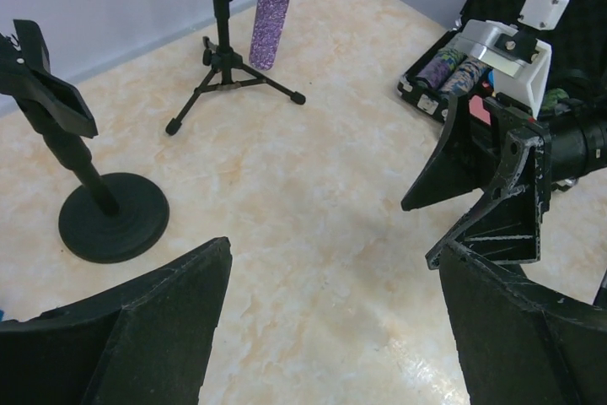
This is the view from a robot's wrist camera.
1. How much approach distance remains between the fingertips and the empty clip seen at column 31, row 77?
5 in
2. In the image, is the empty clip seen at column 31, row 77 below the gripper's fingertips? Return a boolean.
False
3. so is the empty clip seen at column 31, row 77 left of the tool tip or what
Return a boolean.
True
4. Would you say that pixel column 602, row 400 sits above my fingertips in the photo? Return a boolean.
False
